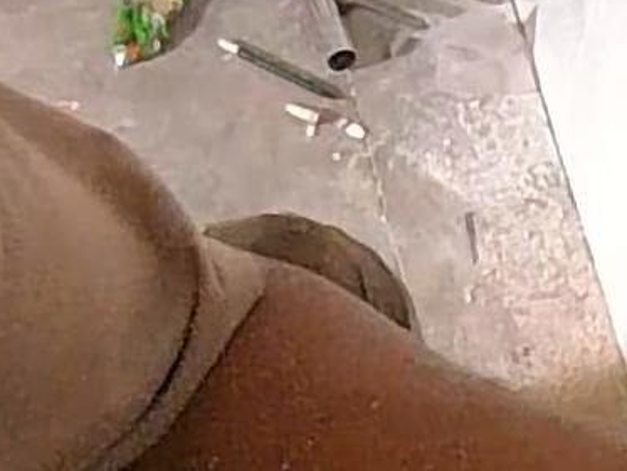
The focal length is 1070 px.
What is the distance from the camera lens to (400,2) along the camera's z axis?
3.521 feet

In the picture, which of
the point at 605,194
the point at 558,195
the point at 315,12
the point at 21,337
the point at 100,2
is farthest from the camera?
the point at 605,194

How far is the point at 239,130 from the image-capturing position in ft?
3.369

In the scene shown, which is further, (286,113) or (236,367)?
(286,113)

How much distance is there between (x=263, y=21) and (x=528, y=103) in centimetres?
28.0

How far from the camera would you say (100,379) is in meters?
0.340

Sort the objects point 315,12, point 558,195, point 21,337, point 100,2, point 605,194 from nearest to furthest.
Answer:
point 21,337, point 558,195, point 315,12, point 100,2, point 605,194

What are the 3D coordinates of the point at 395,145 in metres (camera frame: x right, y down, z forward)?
(0.078, -0.085, 1.005)

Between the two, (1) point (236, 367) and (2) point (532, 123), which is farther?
(2) point (532, 123)

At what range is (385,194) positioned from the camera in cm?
98.3

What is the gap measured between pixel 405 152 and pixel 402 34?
0.126 meters

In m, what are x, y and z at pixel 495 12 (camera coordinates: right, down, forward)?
(0.181, -0.223, 1.052)

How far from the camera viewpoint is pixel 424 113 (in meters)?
1.022

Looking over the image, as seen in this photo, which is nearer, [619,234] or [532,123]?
[532,123]

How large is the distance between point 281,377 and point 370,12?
0.775m

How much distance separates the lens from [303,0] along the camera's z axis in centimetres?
107.8

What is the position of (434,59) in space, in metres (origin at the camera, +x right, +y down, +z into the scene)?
(0.119, -0.173, 1.041)

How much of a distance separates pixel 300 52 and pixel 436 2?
15.0 cm

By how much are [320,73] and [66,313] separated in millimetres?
739

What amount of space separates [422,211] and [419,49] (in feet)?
0.576

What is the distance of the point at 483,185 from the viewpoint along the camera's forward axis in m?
0.973

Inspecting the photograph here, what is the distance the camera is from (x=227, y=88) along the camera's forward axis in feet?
3.443

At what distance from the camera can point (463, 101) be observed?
1.023 m
